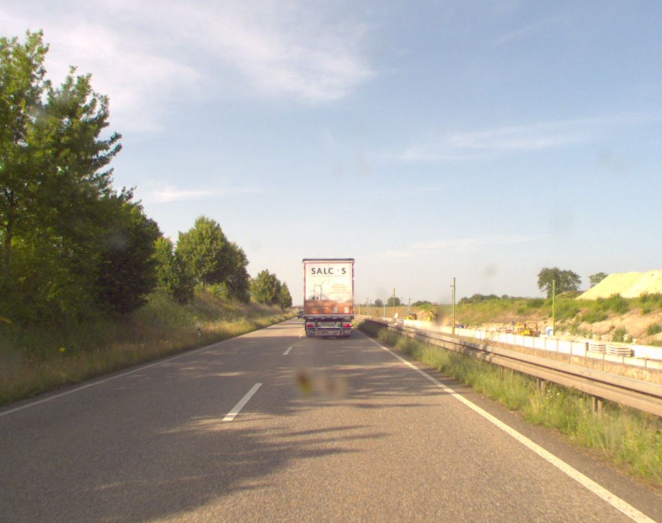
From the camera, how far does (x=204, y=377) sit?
13570 millimetres

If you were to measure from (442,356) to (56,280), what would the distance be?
1586 centimetres

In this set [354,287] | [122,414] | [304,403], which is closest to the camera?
[122,414]

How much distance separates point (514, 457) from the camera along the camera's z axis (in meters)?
5.97

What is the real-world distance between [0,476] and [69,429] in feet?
7.57

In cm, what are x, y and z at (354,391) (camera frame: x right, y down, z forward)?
(42, 239, 1099)

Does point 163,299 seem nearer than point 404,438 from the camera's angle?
No

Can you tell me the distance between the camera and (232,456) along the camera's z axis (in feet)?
20.3

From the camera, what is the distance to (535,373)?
931 cm

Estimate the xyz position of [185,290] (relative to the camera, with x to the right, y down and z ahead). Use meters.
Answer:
(-11.33, 2.26, 46.26)

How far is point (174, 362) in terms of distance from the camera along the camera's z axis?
1822 centimetres

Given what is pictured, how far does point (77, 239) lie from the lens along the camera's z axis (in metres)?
22.0

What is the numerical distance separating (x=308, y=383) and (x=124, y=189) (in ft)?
52.9

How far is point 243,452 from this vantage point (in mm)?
6377

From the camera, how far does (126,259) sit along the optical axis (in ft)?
90.0

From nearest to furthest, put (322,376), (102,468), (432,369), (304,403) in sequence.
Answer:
(102,468) → (304,403) → (322,376) → (432,369)

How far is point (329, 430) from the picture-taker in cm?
743

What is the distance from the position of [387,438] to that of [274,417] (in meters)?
2.06

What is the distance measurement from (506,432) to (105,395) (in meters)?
7.25

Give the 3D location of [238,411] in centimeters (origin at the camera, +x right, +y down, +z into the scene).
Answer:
(-139, 223, 881)

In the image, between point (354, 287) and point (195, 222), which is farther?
point (195, 222)

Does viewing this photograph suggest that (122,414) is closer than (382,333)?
Yes

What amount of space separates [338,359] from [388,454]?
11926mm
